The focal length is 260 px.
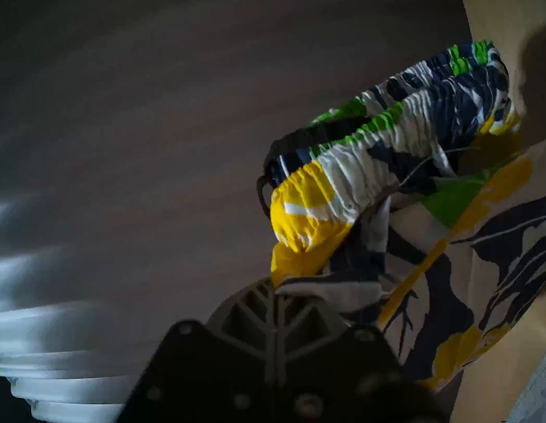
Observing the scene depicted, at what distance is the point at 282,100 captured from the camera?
0.683 metres

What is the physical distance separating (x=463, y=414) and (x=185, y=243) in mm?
837

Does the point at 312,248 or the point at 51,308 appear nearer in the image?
the point at 312,248

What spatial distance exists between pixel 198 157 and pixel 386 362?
2.375ft

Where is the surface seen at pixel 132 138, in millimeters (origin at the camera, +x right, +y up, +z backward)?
(-398, 207, -684)

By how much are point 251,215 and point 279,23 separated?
1.787 feet

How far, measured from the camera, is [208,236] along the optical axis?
797mm

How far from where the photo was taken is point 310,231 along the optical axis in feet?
0.348

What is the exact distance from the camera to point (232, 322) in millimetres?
86

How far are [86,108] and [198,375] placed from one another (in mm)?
851

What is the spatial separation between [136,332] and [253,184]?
2.391 feet

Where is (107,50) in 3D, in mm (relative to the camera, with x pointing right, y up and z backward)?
(-457, 443, -604)

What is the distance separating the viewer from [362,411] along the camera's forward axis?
0.048 m

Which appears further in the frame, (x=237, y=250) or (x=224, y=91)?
(x=237, y=250)

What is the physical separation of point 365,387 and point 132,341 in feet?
3.726

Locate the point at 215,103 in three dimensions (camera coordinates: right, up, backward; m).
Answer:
(-0.158, 0.296, -0.672)

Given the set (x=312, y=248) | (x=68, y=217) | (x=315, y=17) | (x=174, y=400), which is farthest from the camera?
(x=68, y=217)

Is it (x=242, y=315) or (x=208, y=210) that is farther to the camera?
(x=208, y=210)

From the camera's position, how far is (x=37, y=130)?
25.82 inches

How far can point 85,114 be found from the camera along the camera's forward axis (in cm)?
65.3

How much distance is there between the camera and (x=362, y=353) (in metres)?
0.065

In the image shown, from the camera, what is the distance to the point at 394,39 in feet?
2.128

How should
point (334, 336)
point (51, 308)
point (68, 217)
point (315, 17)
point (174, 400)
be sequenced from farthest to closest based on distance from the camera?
point (51, 308) → point (68, 217) → point (315, 17) → point (334, 336) → point (174, 400)
